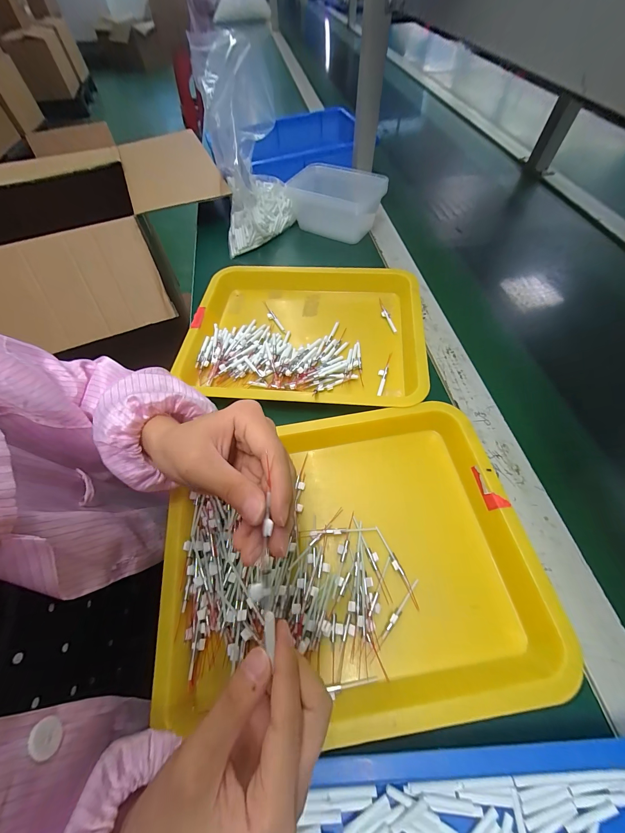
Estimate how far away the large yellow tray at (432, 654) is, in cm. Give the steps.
Edges: (154, 660), (583, 660)
True size: about 41.1 cm
Size in the image = 583 - 154 = 429 px
Focal length: about 290 px
Distance = focal length * true size / size in the image = 290 * 41.1 / 429 = 27.8 cm
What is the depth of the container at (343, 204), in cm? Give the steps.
Edges: (285, 187), (387, 187)
True size: about 20.5 cm
Size in the image = 387 - 285 = 102 px
Distance = focal length * true size / size in the image = 290 * 20.5 / 102 = 58.3 cm
